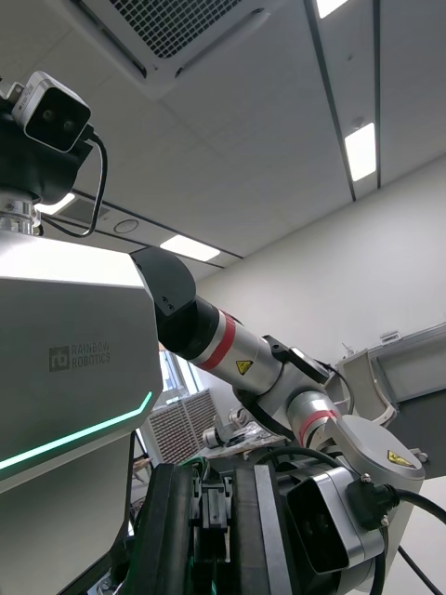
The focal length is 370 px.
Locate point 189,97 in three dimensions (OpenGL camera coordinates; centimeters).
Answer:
(-19.3, 134.9, -243.0)

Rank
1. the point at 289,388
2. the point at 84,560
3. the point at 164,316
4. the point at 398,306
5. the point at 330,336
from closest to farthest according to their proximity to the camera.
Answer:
the point at 84,560, the point at 164,316, the point at 289,388, the point at 398,306, the point at 330,336

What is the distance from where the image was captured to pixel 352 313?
4.802m

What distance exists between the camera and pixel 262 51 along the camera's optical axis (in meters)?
2.256

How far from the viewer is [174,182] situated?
131.70 inches

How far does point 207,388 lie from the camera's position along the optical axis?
5242 mm

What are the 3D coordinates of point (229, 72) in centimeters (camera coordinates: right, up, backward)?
(7.2, 145.4, -233.4)

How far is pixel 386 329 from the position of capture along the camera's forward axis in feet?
14.931

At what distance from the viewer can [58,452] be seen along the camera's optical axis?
236 millimetres

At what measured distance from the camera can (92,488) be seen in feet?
0.905

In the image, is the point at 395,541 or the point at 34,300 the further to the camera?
the point at 395,541

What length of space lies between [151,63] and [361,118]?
205.4cm

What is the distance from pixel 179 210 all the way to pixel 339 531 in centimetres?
385.3

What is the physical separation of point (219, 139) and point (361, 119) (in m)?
1.351

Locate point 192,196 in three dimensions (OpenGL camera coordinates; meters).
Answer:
(-0.251, 1.023, -3.666)

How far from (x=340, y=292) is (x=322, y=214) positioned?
110.5 cm

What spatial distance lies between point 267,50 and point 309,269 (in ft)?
10.869

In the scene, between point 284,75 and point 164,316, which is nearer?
point 164,316

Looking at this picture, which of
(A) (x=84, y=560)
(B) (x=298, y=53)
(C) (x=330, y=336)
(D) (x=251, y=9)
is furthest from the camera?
(C) (x=330, y=336)

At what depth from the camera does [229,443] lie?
2540 millimetres

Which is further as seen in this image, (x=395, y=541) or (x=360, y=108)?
(x=360, y=108)

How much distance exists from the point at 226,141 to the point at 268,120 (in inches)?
14.87

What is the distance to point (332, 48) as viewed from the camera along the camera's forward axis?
2.409 m
